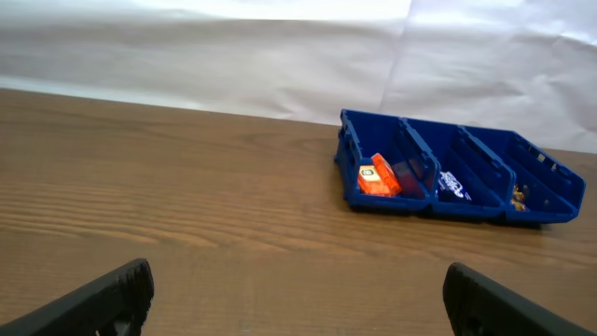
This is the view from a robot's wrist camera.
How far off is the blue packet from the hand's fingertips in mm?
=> 372 mm.
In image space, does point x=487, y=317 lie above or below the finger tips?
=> Below.
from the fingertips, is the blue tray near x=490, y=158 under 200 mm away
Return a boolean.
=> False
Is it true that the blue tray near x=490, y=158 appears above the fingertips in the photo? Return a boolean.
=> True.
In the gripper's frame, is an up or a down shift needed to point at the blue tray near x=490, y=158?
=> Down.
